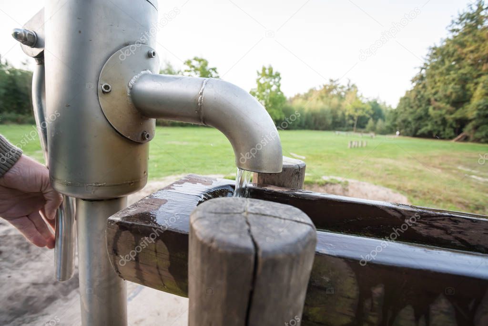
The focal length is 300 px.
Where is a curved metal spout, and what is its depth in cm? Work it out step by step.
Position in the image: (212, 114)
Endpoints: (135, 77), (280, 147)
Apparent size = √((280 - 135)² + (147 - 77)²) = 161 px
True size ≈ 26.0 cm
Depth = focal length · true size / apparent size = 300 · 26.0 / 161 = 48.4 cm
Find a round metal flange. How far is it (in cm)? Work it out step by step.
Position in the image: (120, 90)
Endpoints: (126, 137), (127, 46)
Apparent size = √((127 - 126)² + (137 - 46)²) = 91 px
True size ≈ 15.5 cm
Depth = focal length · true size / apparent size = 300 · 15.5 / 91 = 51.1 cm
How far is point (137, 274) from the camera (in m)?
0.435
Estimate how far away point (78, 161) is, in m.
0.512
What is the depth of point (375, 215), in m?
0.574
